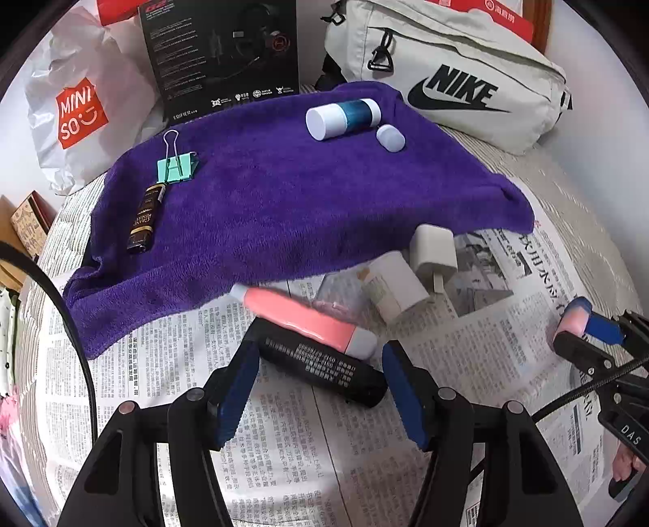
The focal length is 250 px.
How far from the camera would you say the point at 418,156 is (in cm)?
21.4

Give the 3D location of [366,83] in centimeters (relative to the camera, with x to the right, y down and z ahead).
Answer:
(5.7, -25.0, 23.7)

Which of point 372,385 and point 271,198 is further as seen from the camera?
point 271,198

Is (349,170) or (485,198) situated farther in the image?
(349,170)

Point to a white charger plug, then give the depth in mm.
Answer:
(431, 251), 133 mm

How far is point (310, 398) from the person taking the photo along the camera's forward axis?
0.392 ft

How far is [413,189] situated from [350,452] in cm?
19.4

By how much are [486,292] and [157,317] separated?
225 mm

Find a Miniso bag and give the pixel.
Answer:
(81,118)

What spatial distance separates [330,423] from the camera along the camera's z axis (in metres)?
0.11

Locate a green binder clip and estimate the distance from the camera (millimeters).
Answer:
[177, 166], 194 millimeters

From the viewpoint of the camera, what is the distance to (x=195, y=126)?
0.21 meters

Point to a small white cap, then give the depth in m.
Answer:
[390, 138], 0.204 m

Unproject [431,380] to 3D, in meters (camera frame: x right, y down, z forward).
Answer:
(0.041, 0.037, 0.081)

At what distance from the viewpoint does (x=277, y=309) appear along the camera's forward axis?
0.434 feet

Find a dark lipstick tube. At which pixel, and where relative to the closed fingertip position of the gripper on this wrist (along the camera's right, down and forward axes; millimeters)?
(146, 217), offset (-146, -89, 37)

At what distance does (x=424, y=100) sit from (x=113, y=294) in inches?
14.73

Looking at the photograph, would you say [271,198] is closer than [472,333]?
No

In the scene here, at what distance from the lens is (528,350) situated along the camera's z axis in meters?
0.12

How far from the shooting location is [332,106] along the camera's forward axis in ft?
0.66

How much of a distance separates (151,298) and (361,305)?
126mm

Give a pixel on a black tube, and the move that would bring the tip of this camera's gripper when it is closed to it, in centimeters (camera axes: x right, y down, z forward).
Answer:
(325, 373), offset (0.2, 1.0, -1.5)

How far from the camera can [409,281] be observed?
0.12m
